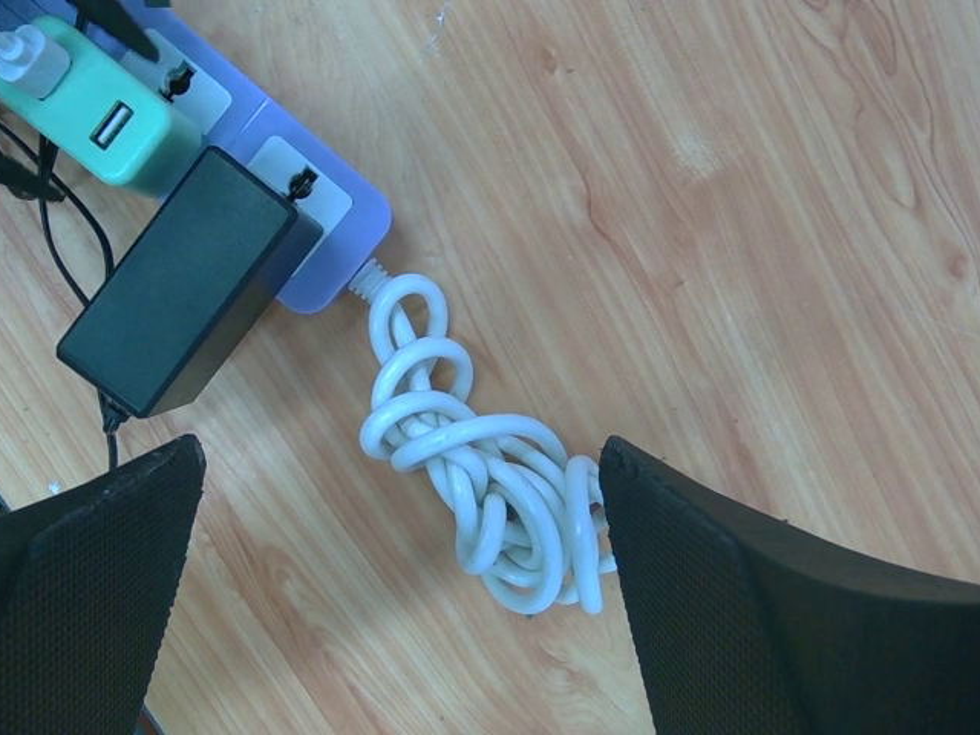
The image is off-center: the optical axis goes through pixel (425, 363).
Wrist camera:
Please report the offset of the mint-green USB charger plug from the fingertips as a signed x, y, z triple in centimeters along the camera axes x right, y forward, z up.

[-7.3, 1.4, 8.0]

Report the 3D vector pointing from the gripper's fingertips to the black adapter. Axes: x right, y forward, z up. Units: centimeters.

[-4.6, 2.1, 5.1]

